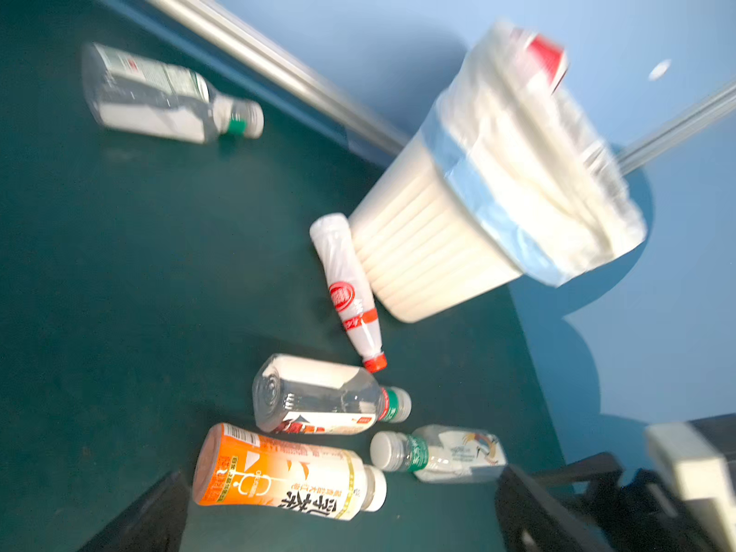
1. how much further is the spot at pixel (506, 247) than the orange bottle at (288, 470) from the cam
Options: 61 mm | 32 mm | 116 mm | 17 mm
116 mm
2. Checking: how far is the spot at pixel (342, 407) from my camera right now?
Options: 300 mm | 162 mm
300 mm
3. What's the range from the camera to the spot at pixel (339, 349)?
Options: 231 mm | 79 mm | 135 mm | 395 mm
395 mm
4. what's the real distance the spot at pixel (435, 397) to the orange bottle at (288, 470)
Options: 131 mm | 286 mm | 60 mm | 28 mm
286 mm
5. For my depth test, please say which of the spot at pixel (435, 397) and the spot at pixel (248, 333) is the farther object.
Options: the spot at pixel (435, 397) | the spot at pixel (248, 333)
the spot at pixel (435, 397)
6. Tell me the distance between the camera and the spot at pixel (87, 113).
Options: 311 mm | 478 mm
311 mm
